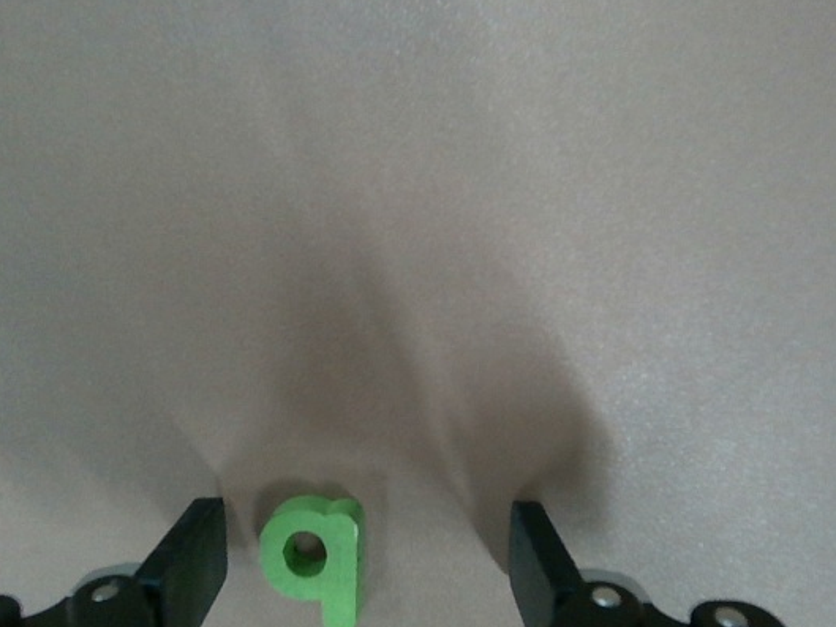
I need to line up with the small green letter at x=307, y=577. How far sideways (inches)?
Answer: 0.5 in left
